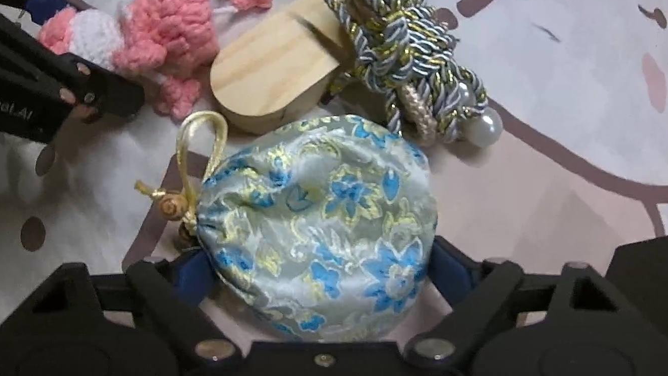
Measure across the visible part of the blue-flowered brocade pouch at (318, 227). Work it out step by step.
Real size ≈ 8.6 cm
Endpoints: (186, 225), (435, 230)
Size in the image = √((435 - 186)² + (230 - 225)²) = 249 px
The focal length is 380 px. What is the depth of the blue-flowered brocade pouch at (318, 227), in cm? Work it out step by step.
Distance = focal length × real size / size in the image = 380 × 8.6 / 249 = 13.1 cm
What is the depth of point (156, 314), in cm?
6.5
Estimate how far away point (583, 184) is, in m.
0.172
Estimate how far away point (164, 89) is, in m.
0.171
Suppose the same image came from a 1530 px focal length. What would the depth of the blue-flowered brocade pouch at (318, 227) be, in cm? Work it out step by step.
Distance = focal length × real size / size in the image = 1530 × 8.6 / 249 = 52.8 cm
